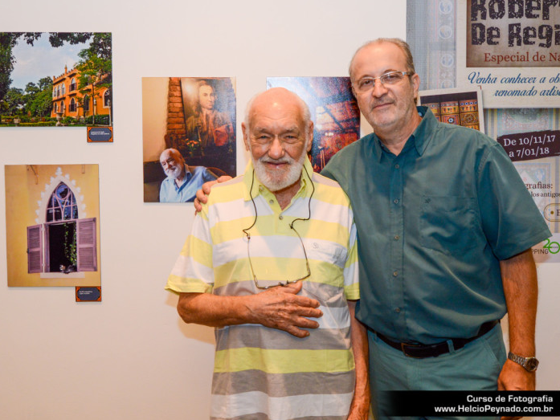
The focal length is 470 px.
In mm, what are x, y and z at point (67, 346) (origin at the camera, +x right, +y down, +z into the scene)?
(-988, 631, 2129)

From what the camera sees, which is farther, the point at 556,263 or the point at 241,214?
the point at 556,263

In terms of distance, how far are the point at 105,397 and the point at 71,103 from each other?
136cm

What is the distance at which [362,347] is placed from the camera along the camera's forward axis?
1638 millimetres

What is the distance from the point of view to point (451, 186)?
5.02ft

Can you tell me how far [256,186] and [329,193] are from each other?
0.25 meters

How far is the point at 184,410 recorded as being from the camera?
219 cm

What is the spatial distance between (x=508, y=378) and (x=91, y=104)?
193 centimetres

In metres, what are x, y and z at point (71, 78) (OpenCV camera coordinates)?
(-0.94, -0.59, 2.03)

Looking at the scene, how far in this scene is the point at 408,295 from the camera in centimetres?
153

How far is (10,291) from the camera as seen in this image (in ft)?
6.91

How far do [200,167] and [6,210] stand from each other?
92cm

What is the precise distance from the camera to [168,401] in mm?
2180

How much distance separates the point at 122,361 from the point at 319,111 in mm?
1469

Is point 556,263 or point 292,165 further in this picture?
point 556,263

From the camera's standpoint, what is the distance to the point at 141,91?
2.06 meters

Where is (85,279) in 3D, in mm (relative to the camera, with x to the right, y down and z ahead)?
(-898, 318, 2112)

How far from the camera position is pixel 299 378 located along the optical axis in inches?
56.8

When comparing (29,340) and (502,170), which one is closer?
(502,170)

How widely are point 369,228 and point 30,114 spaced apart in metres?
1.58

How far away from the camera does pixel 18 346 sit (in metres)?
2.12
